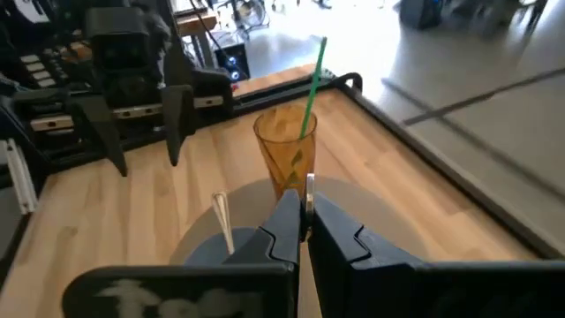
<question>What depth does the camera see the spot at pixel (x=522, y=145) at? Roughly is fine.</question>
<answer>6 feet</answer>
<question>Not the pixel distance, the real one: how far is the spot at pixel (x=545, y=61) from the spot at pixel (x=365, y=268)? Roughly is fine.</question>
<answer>11 feet</answer>
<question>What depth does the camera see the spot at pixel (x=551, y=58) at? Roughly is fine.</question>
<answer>8 feet</answer>
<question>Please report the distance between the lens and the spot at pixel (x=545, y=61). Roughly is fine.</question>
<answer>8 feet</answer>
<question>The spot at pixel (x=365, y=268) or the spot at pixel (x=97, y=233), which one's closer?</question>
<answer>the spot at pixel (x=365, y=268)</answer>
